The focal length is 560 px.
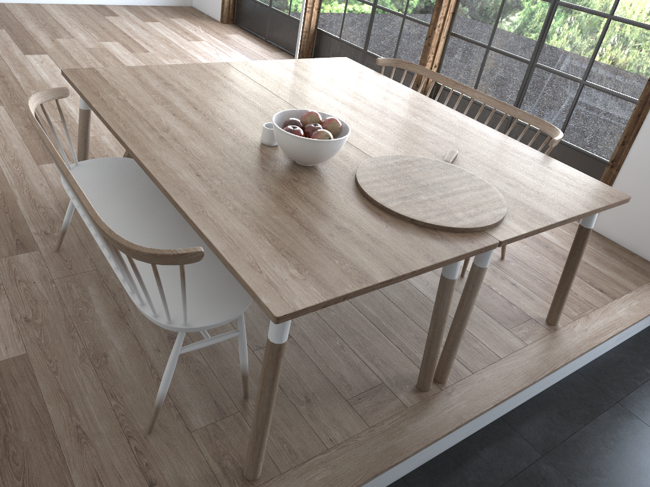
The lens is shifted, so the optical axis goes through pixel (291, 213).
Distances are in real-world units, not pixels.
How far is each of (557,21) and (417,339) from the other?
2627 mm

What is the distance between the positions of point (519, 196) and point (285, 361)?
1.18 m

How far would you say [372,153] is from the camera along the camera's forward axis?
8.09ft

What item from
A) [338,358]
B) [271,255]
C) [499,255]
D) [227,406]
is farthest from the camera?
[499,255]

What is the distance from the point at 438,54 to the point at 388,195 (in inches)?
120

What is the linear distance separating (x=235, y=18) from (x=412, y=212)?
6.09 m

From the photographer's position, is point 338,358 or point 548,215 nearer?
point 548,215

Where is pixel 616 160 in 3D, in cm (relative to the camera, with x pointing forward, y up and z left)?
(358, 34, -207)

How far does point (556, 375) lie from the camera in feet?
8.58

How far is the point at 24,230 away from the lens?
2875 mm

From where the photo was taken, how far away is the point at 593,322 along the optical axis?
2894 millimetres

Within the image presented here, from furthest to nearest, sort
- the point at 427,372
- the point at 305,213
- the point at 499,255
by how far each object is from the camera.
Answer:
the point at 499,255, the point at 427,372, the point at 305,213

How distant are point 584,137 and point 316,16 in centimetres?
317

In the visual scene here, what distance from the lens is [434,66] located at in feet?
15.6

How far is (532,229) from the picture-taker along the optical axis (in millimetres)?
2073

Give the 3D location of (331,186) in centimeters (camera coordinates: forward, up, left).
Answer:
(214, 10, -15)

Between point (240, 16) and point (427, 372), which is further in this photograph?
point (240, 16)

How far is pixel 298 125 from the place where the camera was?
2221 mm

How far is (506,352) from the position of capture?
102 inches

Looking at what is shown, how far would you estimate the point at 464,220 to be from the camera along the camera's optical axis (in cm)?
201

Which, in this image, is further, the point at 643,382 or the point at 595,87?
the point at 595,87

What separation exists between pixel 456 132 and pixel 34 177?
2430mm

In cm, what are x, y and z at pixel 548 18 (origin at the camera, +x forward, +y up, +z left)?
(393, 137, -179)
